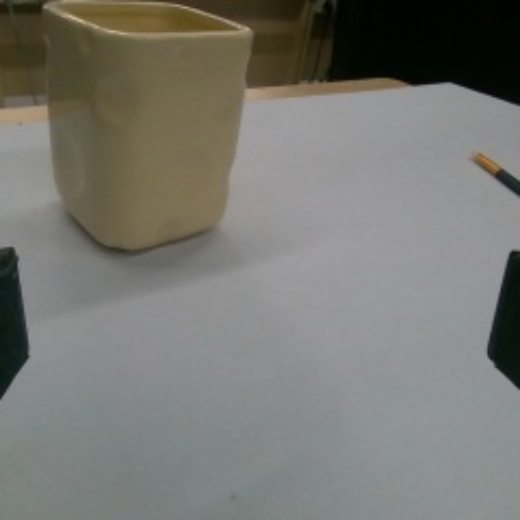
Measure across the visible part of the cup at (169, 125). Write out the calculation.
Physical size ≈ 10.0 cm
Opposite edges: (48, 125), (239, 125)
Apparent size = 239 − 48 = 191 px
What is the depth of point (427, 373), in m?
0.21
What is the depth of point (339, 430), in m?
0.18
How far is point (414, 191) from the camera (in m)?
0.36
